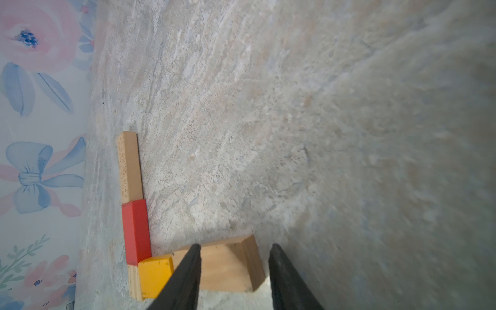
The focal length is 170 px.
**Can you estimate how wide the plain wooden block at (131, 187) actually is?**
2.3 cm

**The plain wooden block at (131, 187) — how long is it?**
7.5 cm

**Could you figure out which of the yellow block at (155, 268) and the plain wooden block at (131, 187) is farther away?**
the plain wooden block

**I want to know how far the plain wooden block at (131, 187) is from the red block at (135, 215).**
2.8 cm

